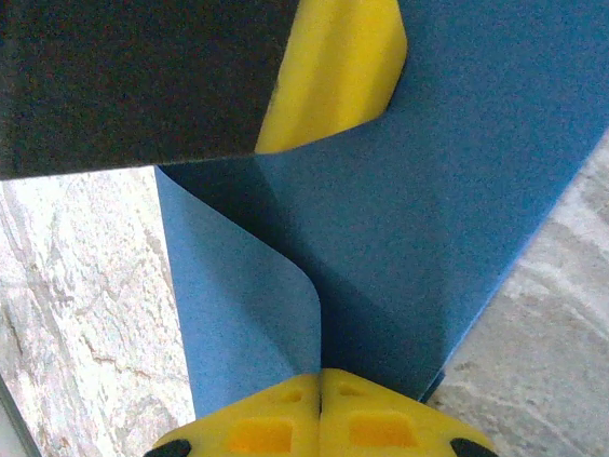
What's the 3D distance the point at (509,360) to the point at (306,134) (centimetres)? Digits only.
5.4
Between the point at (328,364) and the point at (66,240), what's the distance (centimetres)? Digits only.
13.6
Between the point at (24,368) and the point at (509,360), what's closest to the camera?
point at (509,360)
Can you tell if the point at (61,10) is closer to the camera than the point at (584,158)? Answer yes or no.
Yes.
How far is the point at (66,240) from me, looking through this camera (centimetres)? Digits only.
17.8
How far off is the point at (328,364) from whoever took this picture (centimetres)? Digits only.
9.6
